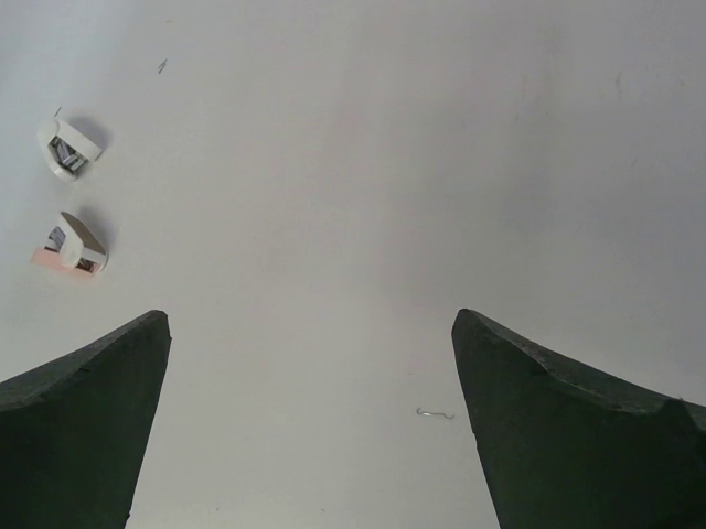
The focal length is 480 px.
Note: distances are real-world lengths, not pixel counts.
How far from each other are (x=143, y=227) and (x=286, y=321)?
161 millimetres

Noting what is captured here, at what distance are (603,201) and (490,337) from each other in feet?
0.70

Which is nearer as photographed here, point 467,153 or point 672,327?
point 672,327

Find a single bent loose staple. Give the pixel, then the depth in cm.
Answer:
(434, 413), 27.9 cm

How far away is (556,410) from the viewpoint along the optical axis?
90 mm

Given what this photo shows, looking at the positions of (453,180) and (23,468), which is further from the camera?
(453,180)

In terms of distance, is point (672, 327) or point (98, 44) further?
point (98, 44)

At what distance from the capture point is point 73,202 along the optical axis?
1.384ft

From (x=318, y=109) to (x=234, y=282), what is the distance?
0.499 feet

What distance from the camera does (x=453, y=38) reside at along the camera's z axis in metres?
0.36

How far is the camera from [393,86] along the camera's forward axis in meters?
0.36

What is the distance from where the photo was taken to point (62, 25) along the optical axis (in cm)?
52.5

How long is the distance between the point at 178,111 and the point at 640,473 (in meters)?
0.44

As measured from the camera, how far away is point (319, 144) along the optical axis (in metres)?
0.36

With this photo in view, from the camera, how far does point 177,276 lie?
0.36 meters

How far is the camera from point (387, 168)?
34.1 centimetres

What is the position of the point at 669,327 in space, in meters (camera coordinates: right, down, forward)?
(0.166, 0.034, 0.262)

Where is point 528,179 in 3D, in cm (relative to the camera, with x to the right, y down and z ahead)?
(11.1, -5.4, 31.0)

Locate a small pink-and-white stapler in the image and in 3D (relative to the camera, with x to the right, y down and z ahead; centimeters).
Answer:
[71,248], at (-22.9, -1.3, 36.7)
